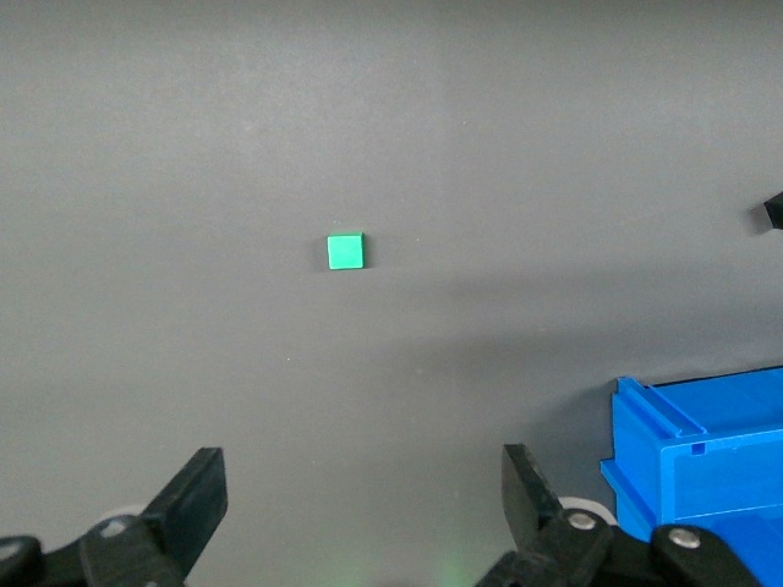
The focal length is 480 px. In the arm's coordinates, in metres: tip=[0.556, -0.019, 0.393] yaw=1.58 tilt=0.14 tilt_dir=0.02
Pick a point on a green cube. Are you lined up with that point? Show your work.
Green cube: pixel (346, 247)
Where the gripper would land: (385, 276)
Offset right in the picture ≈ -0.041 m
Offset up in the picture ≈ 0.038 m
Picture right, in the arm's axes = (cos(yaw), sin(yaw)) = (cos(1.58), sin(1.58)) = (-0.009, 1.000)
Picture up, in the arm's axes = (-sin(yaw), cos(yaw)) = (-1.000, -0.009)
Move = offset right * picture right + offset up * picture up = -0.041 * (-0.009, 1.000) + 0.038 * (-1.000, -0.009) = (-0.038, -0.041) m
New position = tip + move = (0.556, -0.019) + (-0.038, -0.041) = (0.518, -0.060) m
Distance to move = sqrt((-0.038)^2 + (-0.041)^2) = 0.056 m
Lined up (within 0.02 m)? 0.056 >= 0.02, so no
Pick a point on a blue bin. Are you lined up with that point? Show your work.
Blue bin: pixel (678, 439)
Where the gripper would land: (385, 276)
Offset right in the picture ≈ 0.280 m
Offset up in the picture ≈ -0.140 m
Picture right, in the arm's axes = (cos(yaw), sin(yaw)) = (cos(1.58), sin(1.58)) = (-0.009, 1.000)
Picture up, in the arm's axes = (-sin(yaw), cos(yaw)) = (-1.000, -0.009)
Move = offset right * picture right + offset up * picture up = 0.280 * (-0.009, 1.000) + (-0.140) * (-1.000, -0.009) = (0.137, 0.281) m
New position = tip + move = (0.556, -0.019) + (0.137, 0.281) = (0.693, 0.262) m
Distance to move = sqrt(0.137^2 + 0.281^2) = 0.313 m
Lined up (within 0.02 m)? 0.313 >= 0.02, so no
